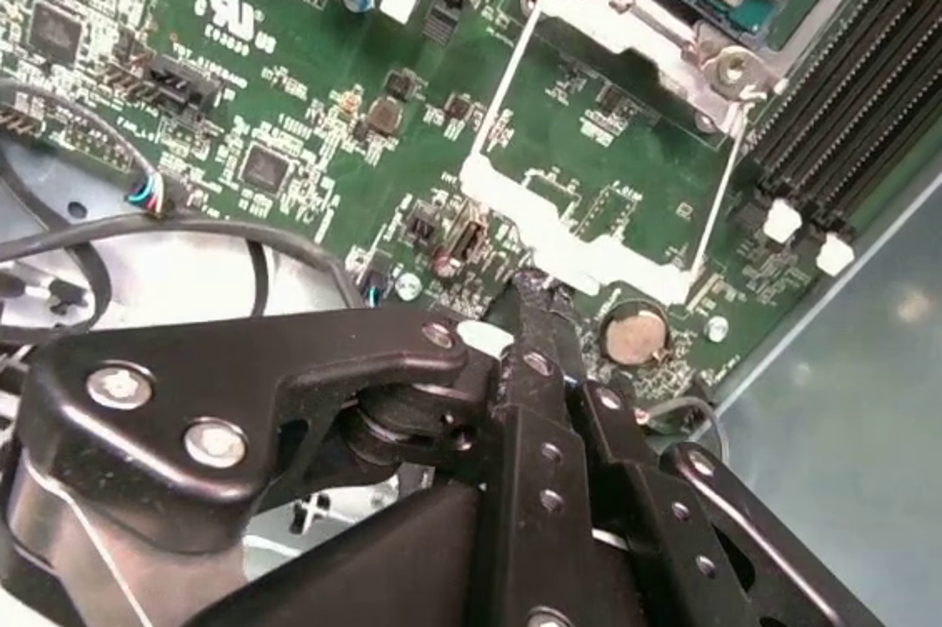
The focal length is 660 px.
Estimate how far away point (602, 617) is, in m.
0.068
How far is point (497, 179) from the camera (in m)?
0.144
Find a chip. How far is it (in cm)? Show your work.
Location: (52, 29)
Edges: (46, 57), (62, 11)
Size in the image = √((62 - 46)² + (57 - 11)²) = 49 px
Actual size ≈ 1.2 cm
Depth = focal length × actual size / size in the image = 660 × 1.2 / 49 = 16.2 cm
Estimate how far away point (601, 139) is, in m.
0.183
